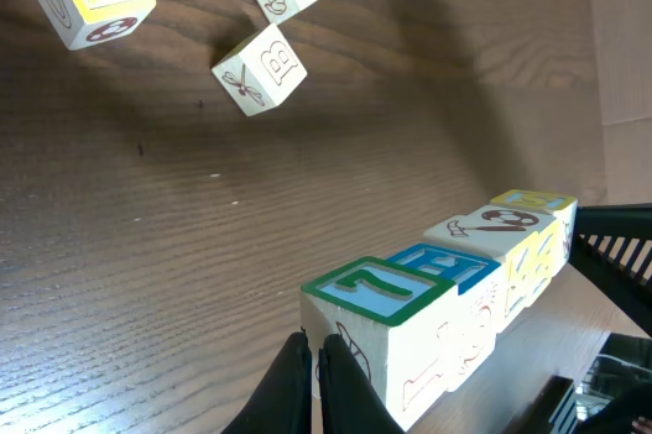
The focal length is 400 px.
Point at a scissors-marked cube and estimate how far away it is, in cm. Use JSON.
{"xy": [260, 71], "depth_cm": 18.8}
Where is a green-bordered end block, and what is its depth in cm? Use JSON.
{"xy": [376, 287], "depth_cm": 10.2}
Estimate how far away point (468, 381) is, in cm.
38.2
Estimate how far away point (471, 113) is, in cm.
39.5
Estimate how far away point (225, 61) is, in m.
0.192
